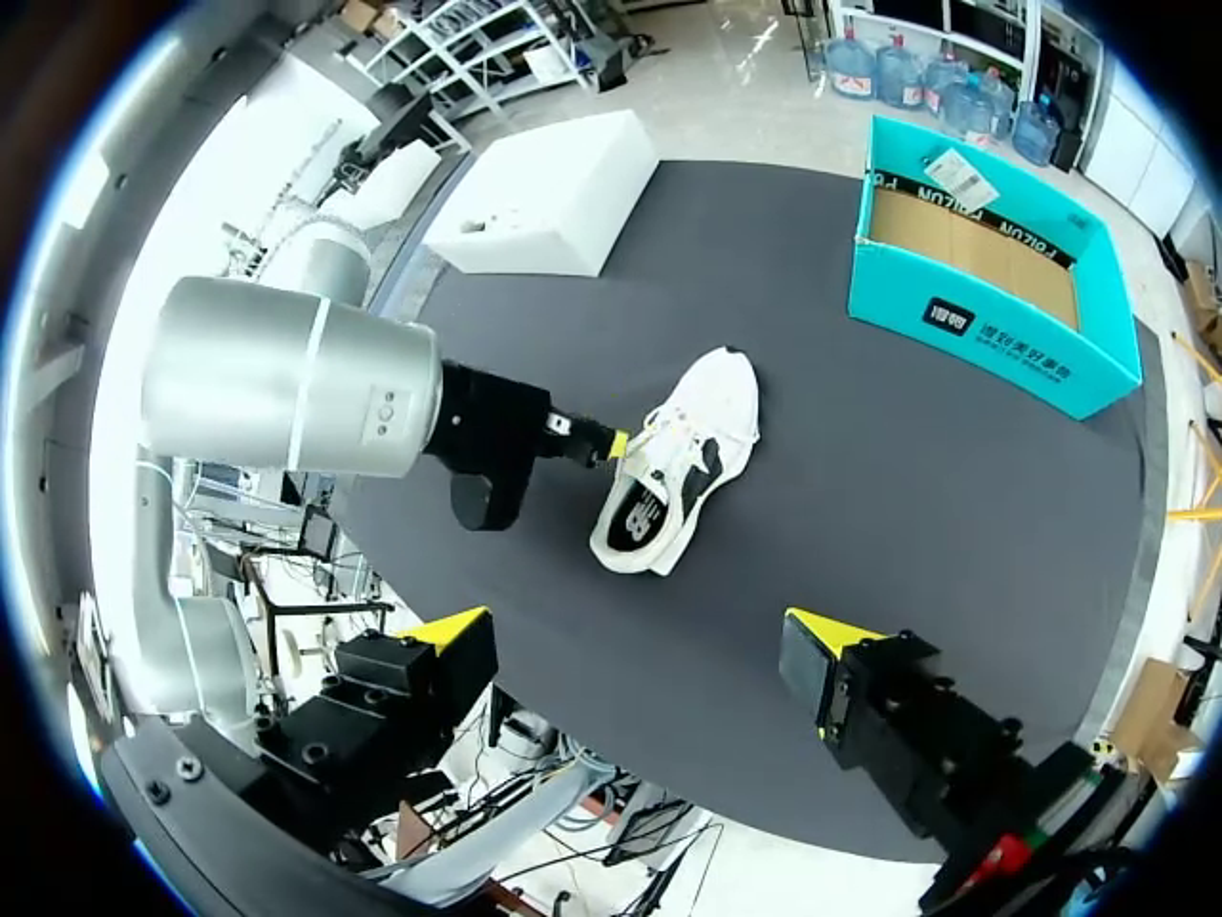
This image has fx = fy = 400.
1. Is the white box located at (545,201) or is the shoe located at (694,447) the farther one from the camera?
The white box
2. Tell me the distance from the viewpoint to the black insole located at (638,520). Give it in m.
~0.460 metres
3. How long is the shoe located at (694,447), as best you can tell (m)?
~0.281 metres
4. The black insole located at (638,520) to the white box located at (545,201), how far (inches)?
~19.5 inches
